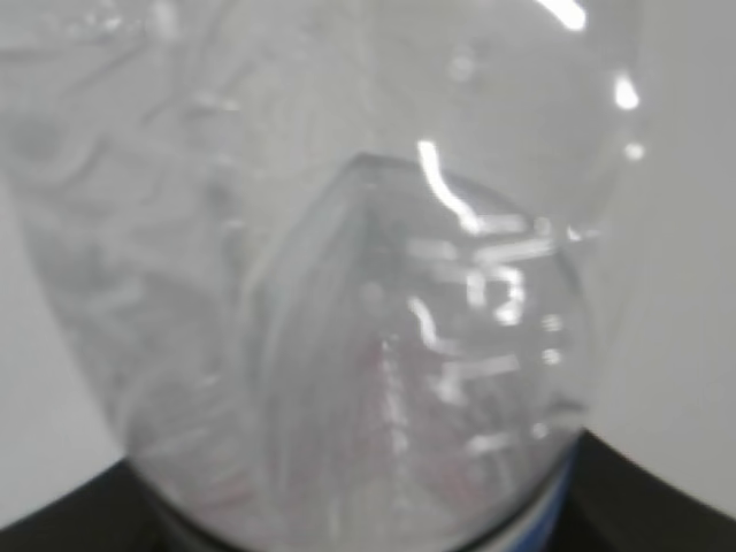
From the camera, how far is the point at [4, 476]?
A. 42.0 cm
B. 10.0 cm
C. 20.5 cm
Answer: C.
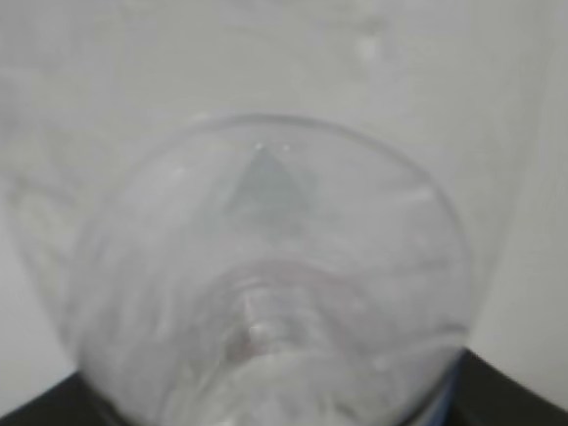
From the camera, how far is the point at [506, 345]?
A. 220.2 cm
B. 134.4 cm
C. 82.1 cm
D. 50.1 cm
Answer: D.
